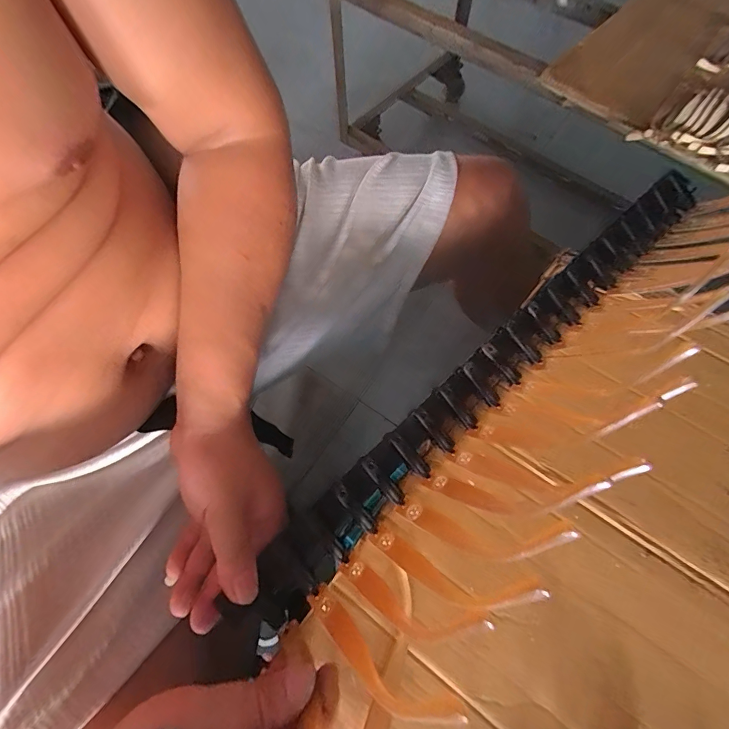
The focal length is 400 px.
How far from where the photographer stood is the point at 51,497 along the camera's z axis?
0.317 meters

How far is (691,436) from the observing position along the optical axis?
31.8cm

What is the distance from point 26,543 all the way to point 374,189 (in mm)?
436

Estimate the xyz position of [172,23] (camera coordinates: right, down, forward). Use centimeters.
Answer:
(-10.1, -17.9, 20.8)

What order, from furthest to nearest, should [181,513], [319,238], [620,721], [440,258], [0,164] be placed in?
[440,258], [319,238], [181,513], [620,721], [0,164]

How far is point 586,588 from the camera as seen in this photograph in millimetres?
274

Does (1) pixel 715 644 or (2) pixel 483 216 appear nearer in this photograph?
(1) pixel 715 644

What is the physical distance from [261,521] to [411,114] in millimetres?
1042

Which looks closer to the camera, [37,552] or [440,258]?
[37,552]

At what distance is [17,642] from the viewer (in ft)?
0.884

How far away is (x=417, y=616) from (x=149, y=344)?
10.96 inches

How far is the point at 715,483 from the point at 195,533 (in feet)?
1.299

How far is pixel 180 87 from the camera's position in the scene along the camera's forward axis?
0.235m

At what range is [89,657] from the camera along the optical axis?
0.276m

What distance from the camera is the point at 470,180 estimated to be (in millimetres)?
419

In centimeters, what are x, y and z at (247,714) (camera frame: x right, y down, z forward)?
(-5.9, 17.8, 20.2)

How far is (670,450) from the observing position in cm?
30.9

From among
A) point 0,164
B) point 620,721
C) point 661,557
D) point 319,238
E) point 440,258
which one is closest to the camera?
point 0,164

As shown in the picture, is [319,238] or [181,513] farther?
[319,238]

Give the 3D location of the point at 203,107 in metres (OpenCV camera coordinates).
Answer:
(-0.101, -0.161, 0.250)

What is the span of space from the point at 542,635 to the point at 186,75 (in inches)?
16.30

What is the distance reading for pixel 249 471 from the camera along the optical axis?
0.273 m

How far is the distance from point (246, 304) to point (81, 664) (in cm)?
27.2
